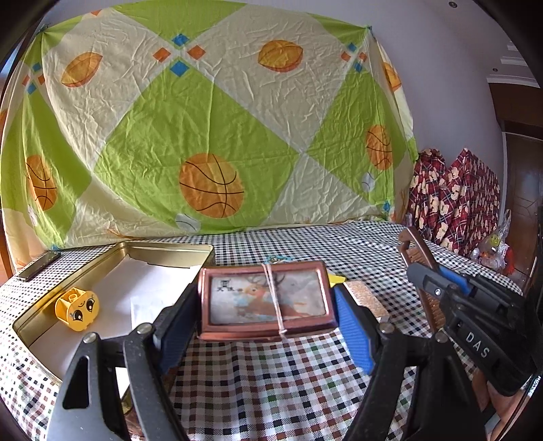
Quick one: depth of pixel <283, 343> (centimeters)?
19.5 cm
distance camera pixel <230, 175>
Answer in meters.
0.478 m
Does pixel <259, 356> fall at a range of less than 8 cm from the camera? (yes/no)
no
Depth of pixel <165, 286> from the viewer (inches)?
11.2 in
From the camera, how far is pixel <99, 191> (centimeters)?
39.4 cm
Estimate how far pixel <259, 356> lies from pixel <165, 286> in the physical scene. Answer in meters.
0.185 m
